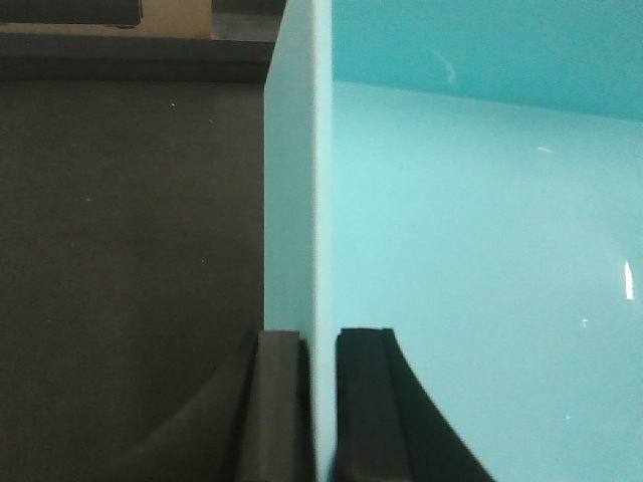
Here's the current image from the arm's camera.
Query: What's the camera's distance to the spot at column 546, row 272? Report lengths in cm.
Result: 23.4 cm
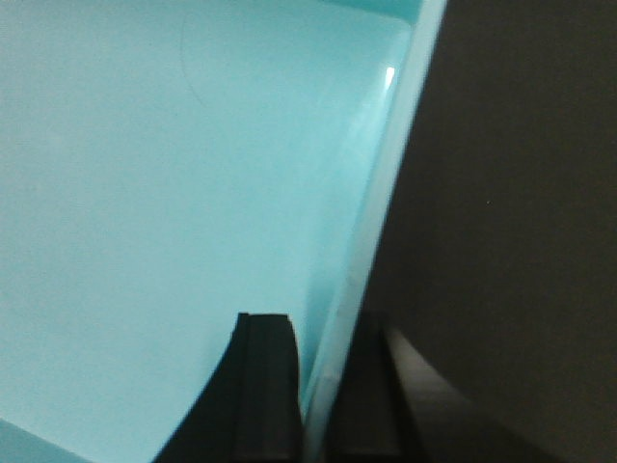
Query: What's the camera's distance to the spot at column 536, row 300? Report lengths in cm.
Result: 40.3 cm
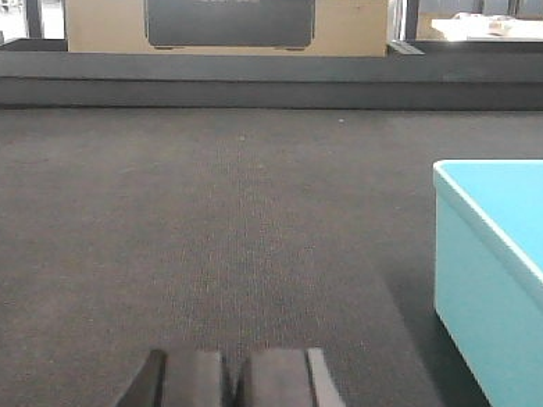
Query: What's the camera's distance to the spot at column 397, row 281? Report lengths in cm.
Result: 50.1 cm
